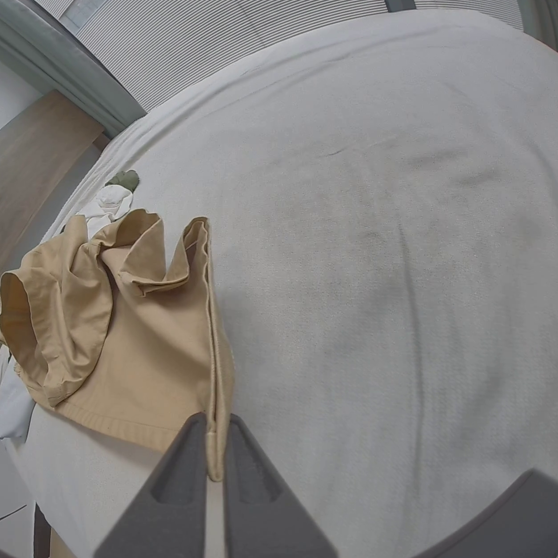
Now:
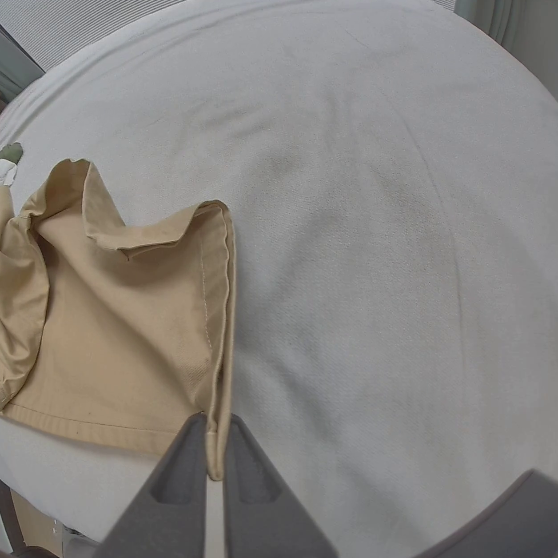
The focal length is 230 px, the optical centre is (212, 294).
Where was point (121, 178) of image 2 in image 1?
[310, 217]
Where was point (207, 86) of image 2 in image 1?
[387, 118]
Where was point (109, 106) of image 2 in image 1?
[253, 134]
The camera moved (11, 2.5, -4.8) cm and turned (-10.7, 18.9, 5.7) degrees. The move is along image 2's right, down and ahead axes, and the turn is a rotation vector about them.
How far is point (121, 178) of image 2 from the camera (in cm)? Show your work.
Same point in image 1: (310, 217)
Lens distortion: too large to triangulate
Estimated depth ≈ 22.0 cm
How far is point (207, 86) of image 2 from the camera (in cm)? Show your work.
Same point in image 1: (387, 118)
Lens distortion: too large to triangulate
Estimated depth ≈ 22.1 cm
